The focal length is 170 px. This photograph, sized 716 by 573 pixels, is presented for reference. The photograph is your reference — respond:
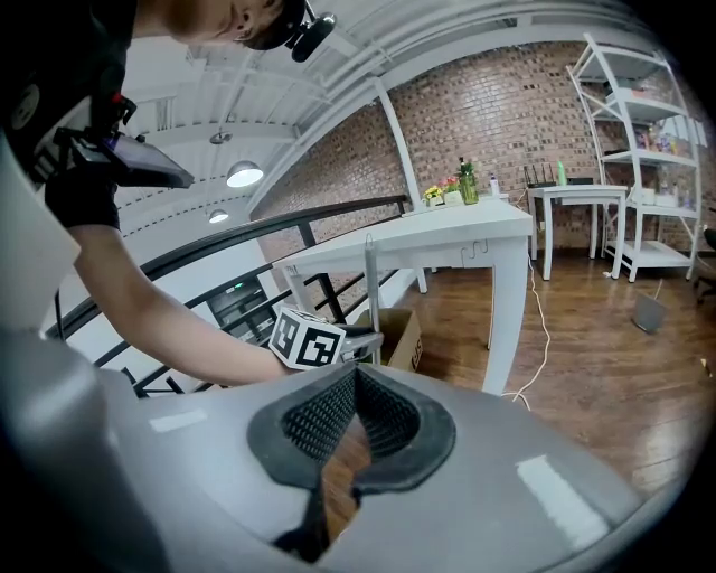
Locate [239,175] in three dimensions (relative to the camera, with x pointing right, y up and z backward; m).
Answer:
(-1.449, 1.310, -1.593)

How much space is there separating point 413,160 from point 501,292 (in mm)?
2068

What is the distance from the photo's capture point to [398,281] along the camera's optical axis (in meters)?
1.724

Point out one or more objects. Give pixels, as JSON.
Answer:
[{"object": "handle", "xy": [369, 290]}]

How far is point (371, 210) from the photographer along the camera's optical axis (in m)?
2.317

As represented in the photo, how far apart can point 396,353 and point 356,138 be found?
2.575m

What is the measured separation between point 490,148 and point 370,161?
1425mm

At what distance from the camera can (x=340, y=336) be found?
23.0 centimetres

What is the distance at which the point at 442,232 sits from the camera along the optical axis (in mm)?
222

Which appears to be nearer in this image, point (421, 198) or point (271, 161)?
point (421, 198)

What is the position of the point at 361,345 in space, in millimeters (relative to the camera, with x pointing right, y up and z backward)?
(4, -106, -279)

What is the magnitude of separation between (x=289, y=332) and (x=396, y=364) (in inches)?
20.44

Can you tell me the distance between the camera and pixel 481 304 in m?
1.077

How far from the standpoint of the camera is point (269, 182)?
3437mm

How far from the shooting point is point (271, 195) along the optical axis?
3.666 m

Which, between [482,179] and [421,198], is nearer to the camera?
[482,179]

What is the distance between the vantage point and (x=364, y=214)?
2.421 metres
